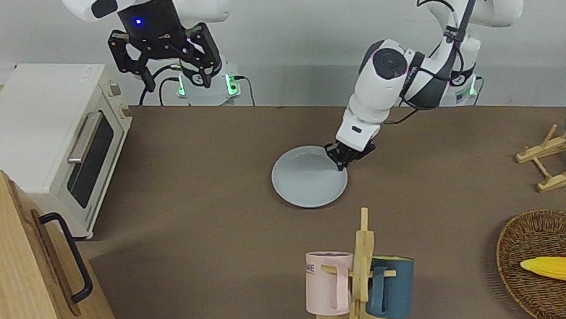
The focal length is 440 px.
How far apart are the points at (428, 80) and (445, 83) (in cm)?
3.8
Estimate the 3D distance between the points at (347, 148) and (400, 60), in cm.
26.0
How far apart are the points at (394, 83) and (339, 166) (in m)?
0.325
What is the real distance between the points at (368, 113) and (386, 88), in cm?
7.8
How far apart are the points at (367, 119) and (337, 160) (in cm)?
18.2
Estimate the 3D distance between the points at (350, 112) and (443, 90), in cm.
19.5
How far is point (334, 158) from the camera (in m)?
1.049
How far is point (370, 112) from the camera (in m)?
0.896
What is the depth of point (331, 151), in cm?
102.8
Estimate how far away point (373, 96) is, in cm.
85.7
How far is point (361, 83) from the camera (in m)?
0.860
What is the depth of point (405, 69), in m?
0.835
